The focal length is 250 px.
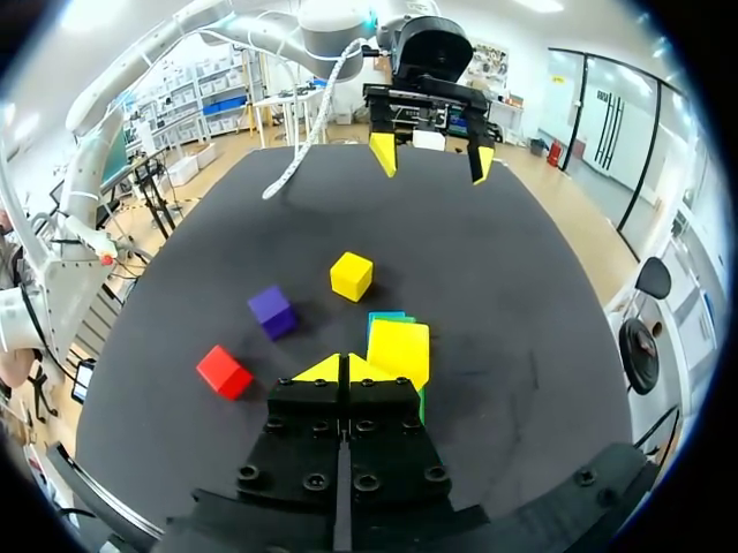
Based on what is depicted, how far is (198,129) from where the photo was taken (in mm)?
2983

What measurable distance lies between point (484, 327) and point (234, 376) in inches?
8.99

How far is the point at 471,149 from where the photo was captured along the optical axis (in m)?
0.204

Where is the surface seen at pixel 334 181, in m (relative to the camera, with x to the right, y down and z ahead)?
(-0.031, -0.151, 0.406)

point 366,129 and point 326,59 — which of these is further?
point 366,129

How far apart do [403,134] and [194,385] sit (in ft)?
10.104

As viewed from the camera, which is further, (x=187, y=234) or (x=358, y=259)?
(x=187, y=234)

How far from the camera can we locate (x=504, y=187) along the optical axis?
41.4cm

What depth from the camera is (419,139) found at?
218.0 cm

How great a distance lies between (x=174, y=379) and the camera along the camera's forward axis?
0.557 ft

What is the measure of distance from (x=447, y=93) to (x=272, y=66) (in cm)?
432.5

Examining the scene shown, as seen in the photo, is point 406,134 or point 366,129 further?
point 366,129

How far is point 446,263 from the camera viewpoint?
0.271 metres

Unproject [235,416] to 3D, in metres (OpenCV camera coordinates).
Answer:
(-0.096, 0.122, 0.156)

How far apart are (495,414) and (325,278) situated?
8.44 inches

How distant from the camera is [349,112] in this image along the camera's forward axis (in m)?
3.363

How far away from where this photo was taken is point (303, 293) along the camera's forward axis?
9.65 inches

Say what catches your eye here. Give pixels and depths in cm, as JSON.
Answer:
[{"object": "top yellow cube", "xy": [400, 349], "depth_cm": 11.0}]
